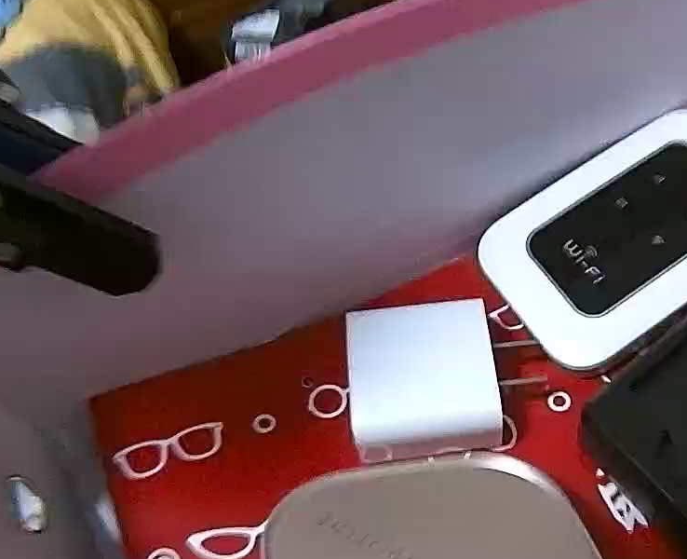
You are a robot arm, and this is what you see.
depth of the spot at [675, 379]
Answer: 181 mm.
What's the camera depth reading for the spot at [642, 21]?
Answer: 188 mm.
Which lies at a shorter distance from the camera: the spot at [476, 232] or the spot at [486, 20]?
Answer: The spot at [486, 20].
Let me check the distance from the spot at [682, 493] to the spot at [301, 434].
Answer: 114 mm.
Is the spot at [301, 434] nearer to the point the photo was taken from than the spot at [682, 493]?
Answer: Nope.
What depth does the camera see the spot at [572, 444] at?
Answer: 189 mm.
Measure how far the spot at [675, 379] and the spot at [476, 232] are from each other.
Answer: 86 mm.
